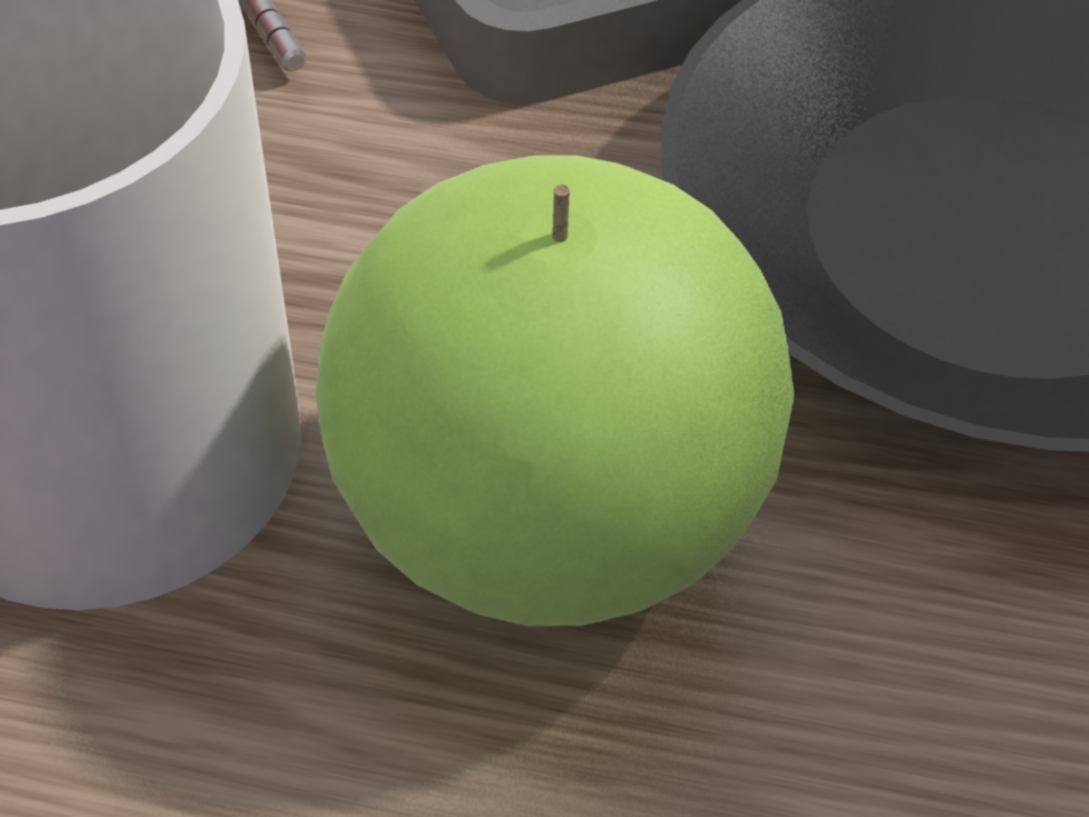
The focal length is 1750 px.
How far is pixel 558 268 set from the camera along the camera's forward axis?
27.3 centimetres

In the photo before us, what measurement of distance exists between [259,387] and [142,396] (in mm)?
30

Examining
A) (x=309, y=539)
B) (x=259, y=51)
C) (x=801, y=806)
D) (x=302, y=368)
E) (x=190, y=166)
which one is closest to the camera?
(x=190, y=166)

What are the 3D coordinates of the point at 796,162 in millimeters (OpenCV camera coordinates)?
(56, -55, 391)

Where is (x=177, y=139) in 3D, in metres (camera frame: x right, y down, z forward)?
(-0.054, -0.040, 0.257)

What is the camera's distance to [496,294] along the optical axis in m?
0.271

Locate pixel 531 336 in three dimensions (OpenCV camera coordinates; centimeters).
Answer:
(-0.2, -1.1, 26.8)

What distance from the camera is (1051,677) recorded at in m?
0.316

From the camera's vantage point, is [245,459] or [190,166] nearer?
[190,166]

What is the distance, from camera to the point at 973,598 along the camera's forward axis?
32.6 centimetres

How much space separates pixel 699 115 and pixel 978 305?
0.072 m

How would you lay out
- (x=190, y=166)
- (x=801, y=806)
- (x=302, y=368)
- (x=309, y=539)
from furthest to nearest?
1. (x=302, y=368)
2. (x=309, y=539)
3. (x=801, y=806)
4. (x=190, y=166)

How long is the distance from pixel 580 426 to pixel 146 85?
0.110 m

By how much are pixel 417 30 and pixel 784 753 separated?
0.208 meters

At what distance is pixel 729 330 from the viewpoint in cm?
27.8

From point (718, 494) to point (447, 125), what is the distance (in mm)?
157

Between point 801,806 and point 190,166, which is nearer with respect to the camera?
point 190,166

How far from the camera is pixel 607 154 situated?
40.0 centimetres

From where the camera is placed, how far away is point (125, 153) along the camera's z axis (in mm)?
332

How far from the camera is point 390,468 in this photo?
0.910 feet

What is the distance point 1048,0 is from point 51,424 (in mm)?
257

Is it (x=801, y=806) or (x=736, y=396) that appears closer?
(x=736, y=396)

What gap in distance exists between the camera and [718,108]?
384mm
